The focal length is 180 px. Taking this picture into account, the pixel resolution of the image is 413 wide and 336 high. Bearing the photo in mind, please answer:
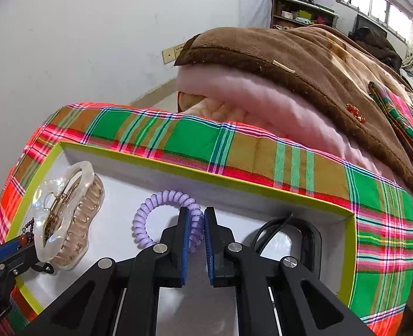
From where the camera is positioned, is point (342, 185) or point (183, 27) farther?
point (183, 27)

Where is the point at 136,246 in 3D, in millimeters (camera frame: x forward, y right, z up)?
(118, -52, -60)

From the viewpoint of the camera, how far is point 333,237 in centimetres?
10.5

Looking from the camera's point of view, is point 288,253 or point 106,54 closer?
point 288,253

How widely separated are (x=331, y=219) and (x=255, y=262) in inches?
3.11

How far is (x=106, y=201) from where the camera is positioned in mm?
139

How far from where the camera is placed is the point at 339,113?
22.4 cm

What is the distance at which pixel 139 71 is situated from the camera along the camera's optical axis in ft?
2.704

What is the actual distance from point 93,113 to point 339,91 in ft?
1.493

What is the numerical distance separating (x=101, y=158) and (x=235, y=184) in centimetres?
11.7

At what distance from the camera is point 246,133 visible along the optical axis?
0.568 ft

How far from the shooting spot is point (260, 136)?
17.1 centimetres

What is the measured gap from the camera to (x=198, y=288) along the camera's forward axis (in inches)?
4.00

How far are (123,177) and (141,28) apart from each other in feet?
3.002

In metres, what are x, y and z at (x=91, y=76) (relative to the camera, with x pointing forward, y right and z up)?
(0.629, -0.530, 0.433)

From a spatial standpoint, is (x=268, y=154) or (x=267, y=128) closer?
(x=268, y=154)

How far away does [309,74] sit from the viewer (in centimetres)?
25.4
